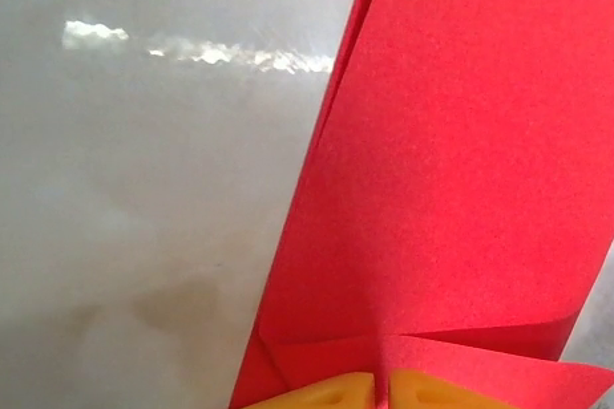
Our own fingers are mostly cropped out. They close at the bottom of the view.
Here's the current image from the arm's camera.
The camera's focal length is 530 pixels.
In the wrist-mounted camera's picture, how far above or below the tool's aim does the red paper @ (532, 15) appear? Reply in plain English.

Roughly 6.2 centimetres up.

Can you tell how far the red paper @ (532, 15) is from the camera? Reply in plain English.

Close to 8.8 centimetres.

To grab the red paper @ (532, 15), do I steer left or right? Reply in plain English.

Right, that's it.

